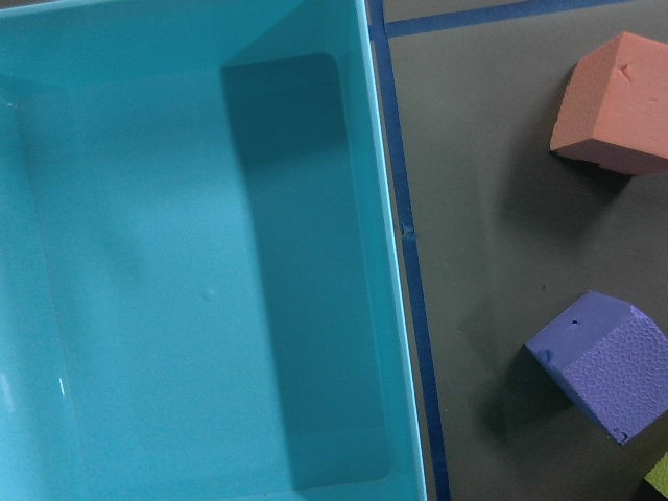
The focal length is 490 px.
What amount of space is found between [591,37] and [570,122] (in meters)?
0.067

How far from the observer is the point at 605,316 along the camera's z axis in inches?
11.85

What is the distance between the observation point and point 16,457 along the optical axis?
305 millimetres

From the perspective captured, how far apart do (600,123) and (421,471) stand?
21.4 cm

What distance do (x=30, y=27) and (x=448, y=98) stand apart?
243 mm

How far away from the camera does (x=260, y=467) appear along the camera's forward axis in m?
0.351

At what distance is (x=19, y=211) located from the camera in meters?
0.324

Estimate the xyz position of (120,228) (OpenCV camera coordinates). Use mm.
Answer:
(-147, -17, 334)

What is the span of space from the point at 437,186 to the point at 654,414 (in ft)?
0.629

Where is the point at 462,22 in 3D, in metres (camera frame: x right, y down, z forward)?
(0.085, -0.153, 0.322)

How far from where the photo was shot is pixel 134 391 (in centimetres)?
34.5

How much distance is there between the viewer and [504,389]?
346 mm

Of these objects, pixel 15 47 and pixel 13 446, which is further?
pixel 13 446

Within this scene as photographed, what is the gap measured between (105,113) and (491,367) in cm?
31.8

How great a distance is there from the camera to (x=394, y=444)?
33.1cm

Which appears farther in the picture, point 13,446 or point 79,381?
point 79,381

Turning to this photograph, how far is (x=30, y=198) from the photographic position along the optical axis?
0.331 meters

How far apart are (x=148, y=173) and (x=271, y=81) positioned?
4.10 inches

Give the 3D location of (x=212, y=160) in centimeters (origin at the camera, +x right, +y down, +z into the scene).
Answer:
(-8.3, -6.3, 33.0)

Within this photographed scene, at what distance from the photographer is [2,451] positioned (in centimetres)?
29.5

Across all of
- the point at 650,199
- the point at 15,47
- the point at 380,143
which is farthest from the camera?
the point at 650,199

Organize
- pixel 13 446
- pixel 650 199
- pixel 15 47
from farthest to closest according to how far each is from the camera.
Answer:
pixel 650 199, pixel 13 446, pixel 15 47

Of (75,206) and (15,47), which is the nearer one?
(15,47)
